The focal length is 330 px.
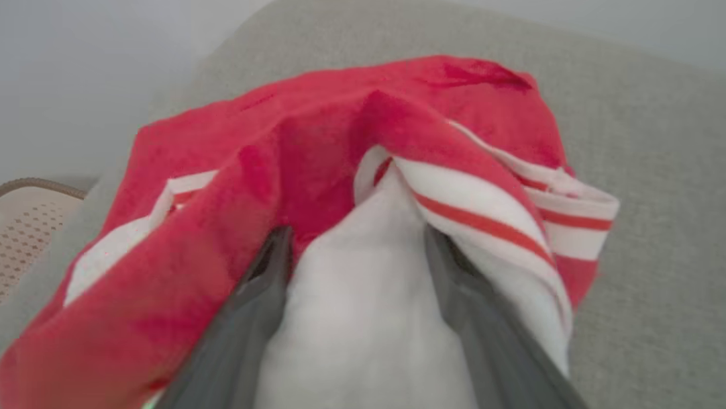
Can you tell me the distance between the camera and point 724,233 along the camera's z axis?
14.4cm

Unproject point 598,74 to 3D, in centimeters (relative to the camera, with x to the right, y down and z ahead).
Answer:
(14.2, -7.8, 19.1)

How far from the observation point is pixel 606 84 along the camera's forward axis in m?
0.187

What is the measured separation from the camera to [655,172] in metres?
0.159

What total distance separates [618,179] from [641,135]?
0.035 m

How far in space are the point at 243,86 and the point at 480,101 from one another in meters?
0.151

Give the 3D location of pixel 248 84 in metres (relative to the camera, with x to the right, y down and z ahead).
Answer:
(-0.077, -0.081, 0.215)

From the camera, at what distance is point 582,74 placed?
0.191 m

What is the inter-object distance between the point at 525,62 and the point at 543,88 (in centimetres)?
2.3

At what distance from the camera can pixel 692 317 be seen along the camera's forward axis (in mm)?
130

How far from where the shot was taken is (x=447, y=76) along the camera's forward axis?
17.7 centimetres

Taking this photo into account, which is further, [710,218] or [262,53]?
[262,53]

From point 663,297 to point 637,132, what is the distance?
88 millimetres

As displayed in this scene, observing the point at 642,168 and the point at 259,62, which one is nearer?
the point at 642,168

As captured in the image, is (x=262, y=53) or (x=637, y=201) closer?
(x=637, y=201)

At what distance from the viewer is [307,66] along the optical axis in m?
0.217

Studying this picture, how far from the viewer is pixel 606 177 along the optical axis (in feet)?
0.521
